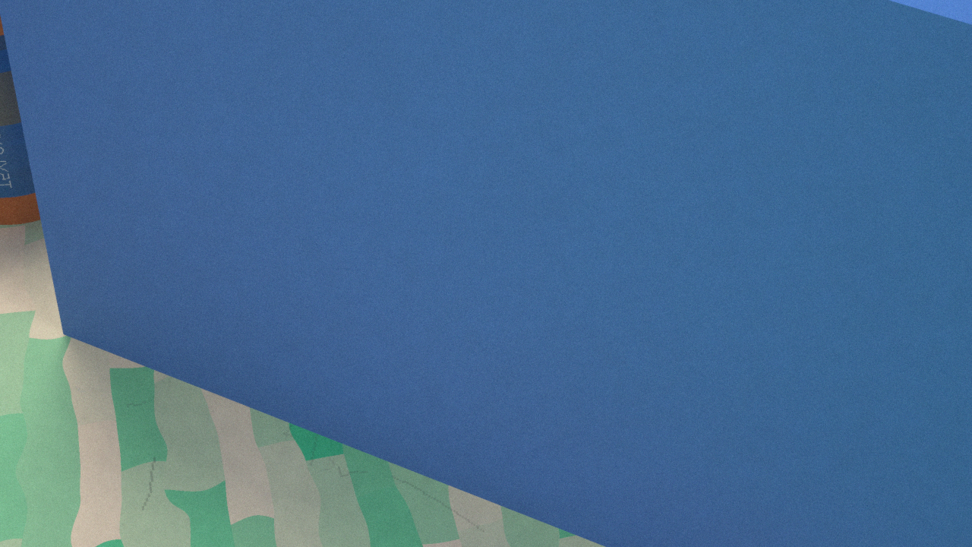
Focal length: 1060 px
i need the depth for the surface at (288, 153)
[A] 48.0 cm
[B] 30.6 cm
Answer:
[B]
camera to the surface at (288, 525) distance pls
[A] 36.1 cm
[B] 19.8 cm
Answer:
[A]
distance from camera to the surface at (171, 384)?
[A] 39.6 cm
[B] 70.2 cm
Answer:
[A]
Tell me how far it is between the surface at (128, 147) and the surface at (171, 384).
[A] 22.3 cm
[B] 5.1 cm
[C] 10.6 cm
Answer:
[C]
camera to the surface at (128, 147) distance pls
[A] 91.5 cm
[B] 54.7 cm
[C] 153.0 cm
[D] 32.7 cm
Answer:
[D]
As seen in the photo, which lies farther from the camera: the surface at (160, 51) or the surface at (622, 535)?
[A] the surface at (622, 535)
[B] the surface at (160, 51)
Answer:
[A]
